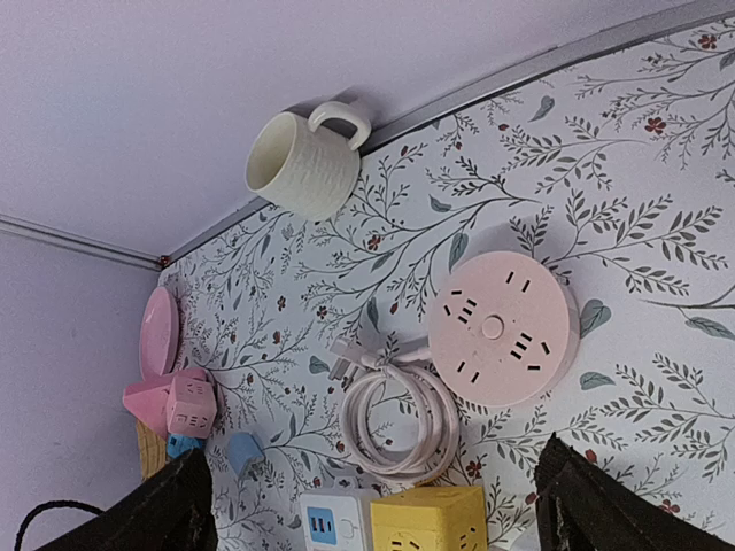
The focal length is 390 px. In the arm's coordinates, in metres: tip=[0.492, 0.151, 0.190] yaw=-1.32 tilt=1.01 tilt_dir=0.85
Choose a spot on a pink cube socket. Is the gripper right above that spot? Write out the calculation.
Pink cube socket: pixel (192, 404)
Going straight down, the gripper lands at: (559, 420)
Error right in the image ≈ -0.429 m
Error up in the image ≈ 0.013 m
Image right, in the arm's axes = (cos(yaw), sin(yaw)) = (cos(-1.32), sin(-1.32)) = (0.248, -0.969)
Image up, in the arm's axes = (-sin(yaw), cos(yaw)) = (0.969, 0.248)
Move = error right · image right + error up · image up = -0.429 · (0.248, -0.969) + 0.013 · (0.969, 0.248) = (-0.094, 0.419) m
New position = tip + move = (0.492, 0.151) + (-0.094, 0.419) = (0.398, 0.570) m
Length of the move = √((-0.094)² + 0.419²) = 0.429 m
Lined up (within 0.02 m)? 0.429 ≥ 0.02, so no
